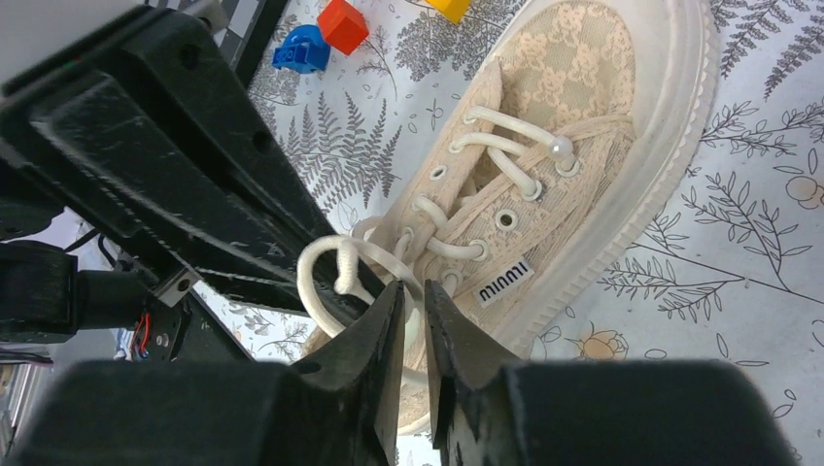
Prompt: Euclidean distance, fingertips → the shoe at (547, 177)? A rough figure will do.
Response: About 7 centimeters

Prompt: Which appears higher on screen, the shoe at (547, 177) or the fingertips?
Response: The shoe at (547, 177)

